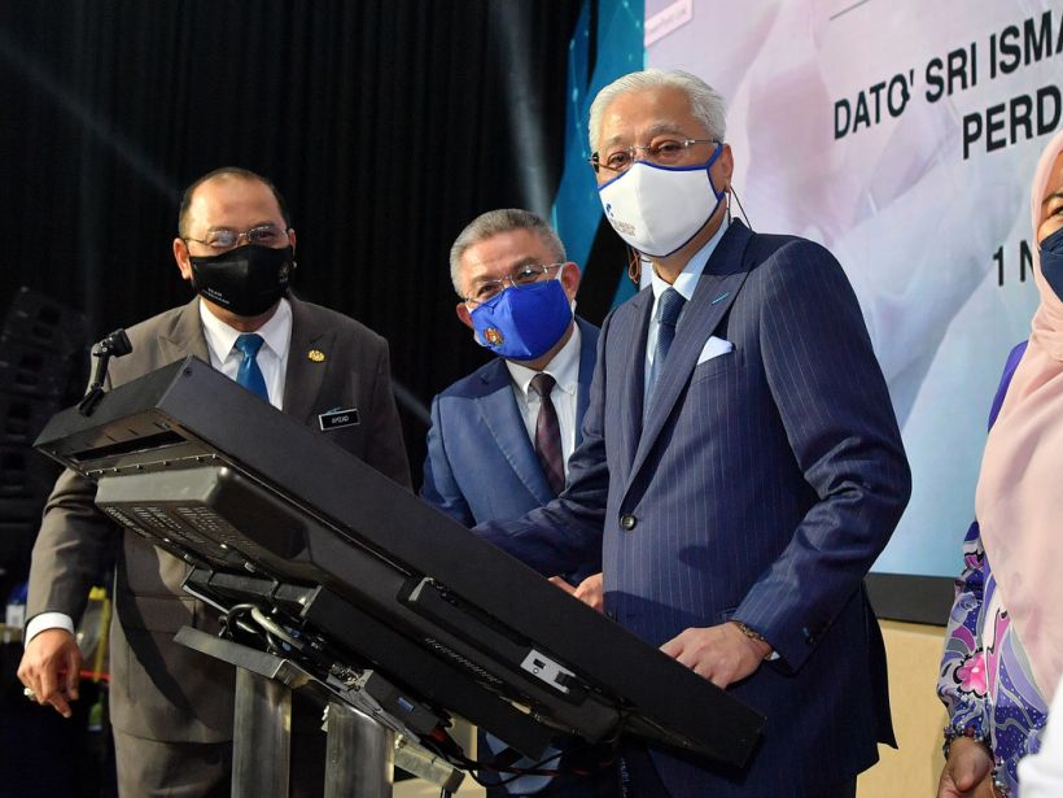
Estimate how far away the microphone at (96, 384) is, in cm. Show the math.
Edges: (126, 331), (77, 408)
Real span parallel to the image plane ≈ 11.4 cm
Span in pixels = √((126 − 77)² + (408 − 331)²) = 91 px
Focal length ≈ 1090 px
Distance from the camera = focal length × real span ÷ span in pixels = 1090 × 11.4 ÷ 91 = 136.5 cm
